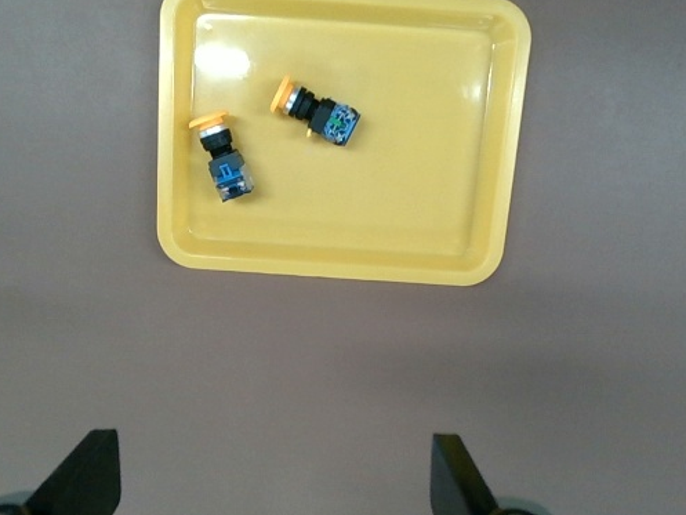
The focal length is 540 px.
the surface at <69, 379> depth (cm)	55.7
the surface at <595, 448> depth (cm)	60.1
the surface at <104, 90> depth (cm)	50.1
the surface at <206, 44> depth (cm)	49.8
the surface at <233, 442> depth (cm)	58.1
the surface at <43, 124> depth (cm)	50.4
